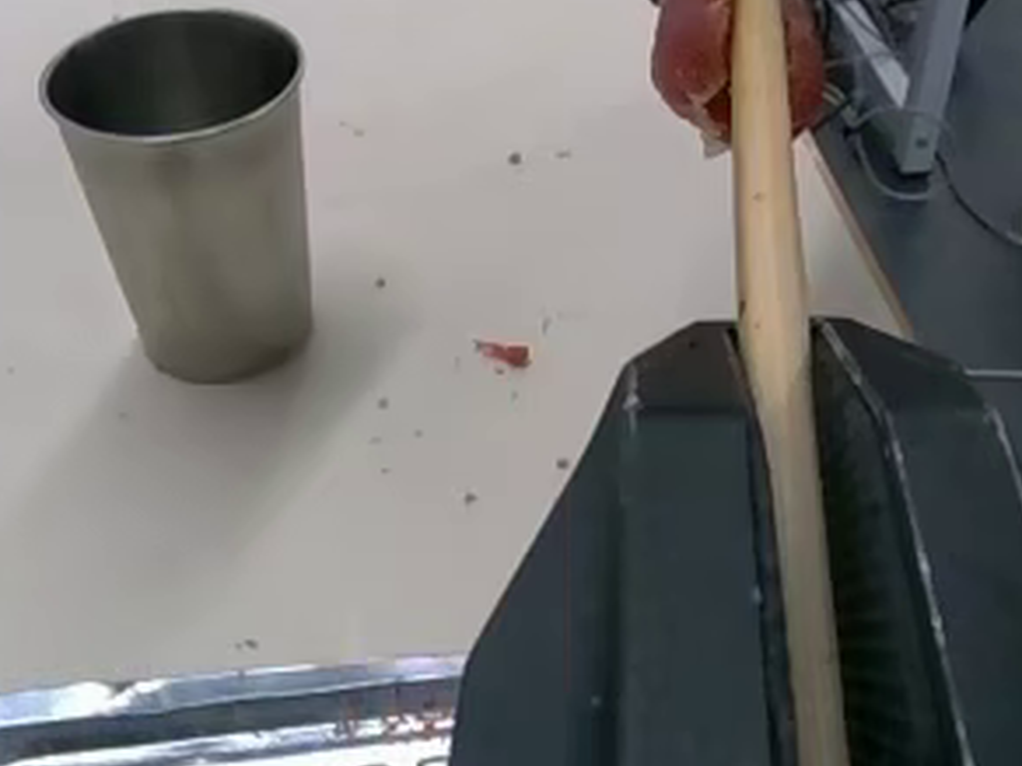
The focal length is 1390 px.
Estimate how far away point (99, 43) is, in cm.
35.1
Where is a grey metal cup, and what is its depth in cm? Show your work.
Position in the image: (173, 106)
Edge pixels: (147, 14), (286, 357)
Apparent size = √((286 − 147)² + (357 − 14)²) = 370 px
True size ≈ 9.7 cm
Distance = focal length × true size ÷ apparent size = 1390 × 9.7 ÷ 370 = 36.4 cm
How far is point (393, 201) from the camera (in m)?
0.430
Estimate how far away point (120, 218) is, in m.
0.336
